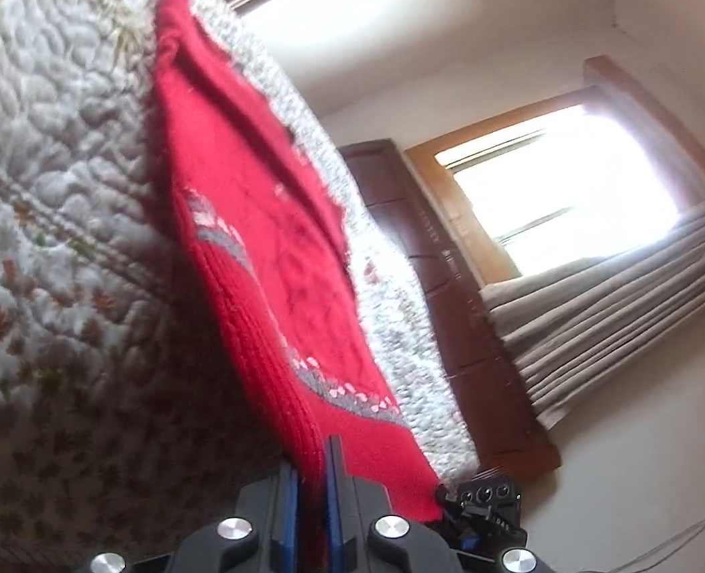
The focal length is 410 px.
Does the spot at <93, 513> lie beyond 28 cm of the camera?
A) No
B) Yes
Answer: A) No
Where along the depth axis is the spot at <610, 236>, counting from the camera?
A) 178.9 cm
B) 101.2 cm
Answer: A) 178.9 cm
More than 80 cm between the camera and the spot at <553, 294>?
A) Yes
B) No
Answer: A) Yes
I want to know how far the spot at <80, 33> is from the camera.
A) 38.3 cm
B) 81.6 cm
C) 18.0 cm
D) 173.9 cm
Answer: C) 18.0 cm
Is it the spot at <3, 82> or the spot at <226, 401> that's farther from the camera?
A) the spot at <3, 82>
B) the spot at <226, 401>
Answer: B) the spot at <226, 401>
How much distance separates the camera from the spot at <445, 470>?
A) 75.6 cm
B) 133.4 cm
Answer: A) 75.6 cm
